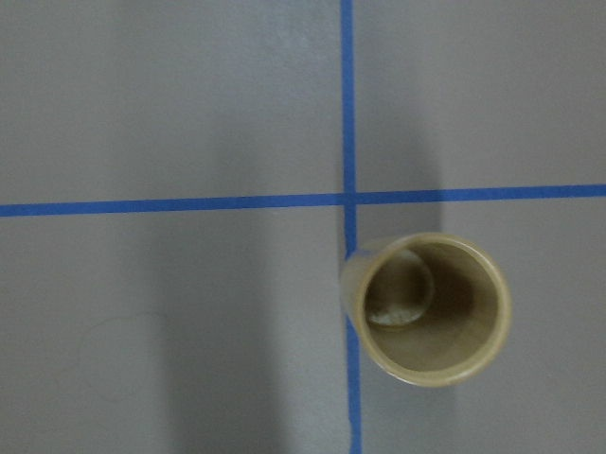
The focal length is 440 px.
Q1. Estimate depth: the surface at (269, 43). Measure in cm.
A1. Maybe 36.2 centimetres.

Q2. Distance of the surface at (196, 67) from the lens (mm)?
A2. 364 millimetres.

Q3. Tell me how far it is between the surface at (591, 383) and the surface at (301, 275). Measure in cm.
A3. That's roughly 25.0 centimetres.

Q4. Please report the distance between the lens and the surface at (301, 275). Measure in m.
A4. Roughly 0.360 metres from the viewpoint.

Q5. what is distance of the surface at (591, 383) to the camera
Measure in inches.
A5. Maybe 13.8 inches.

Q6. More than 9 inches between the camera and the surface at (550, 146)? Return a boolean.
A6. true

